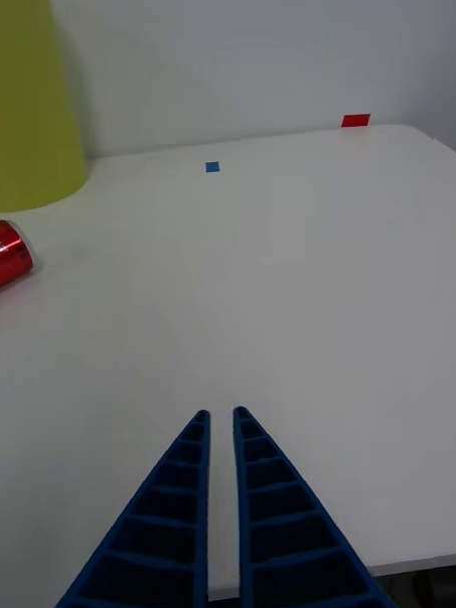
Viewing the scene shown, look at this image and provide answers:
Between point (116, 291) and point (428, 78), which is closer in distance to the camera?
point (116, 291)

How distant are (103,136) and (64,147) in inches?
5.62

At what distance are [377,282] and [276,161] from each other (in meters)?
0.299

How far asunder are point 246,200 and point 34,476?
36.2cm

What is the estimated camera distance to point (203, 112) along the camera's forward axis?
2.026ft

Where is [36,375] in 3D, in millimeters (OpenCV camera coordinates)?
(-136, 51, 277)

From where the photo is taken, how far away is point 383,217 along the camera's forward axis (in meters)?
0.420

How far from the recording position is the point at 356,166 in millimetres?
532

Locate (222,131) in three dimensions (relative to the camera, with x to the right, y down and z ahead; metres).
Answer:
(-0.008, -0.280, 0.641)

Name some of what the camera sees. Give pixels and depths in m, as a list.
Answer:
- can (1, 257): 0.344 m

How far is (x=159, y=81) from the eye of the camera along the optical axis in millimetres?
582

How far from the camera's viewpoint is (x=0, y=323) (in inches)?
12.84

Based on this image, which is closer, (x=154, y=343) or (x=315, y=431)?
(x=315, y=431)

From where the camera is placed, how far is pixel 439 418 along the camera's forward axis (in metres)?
0.232

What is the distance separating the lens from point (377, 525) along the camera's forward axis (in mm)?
188

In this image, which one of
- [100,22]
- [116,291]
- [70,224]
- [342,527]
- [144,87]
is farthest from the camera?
[144,87]

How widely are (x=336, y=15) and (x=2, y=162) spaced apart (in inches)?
19.31

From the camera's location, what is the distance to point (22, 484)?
215mm
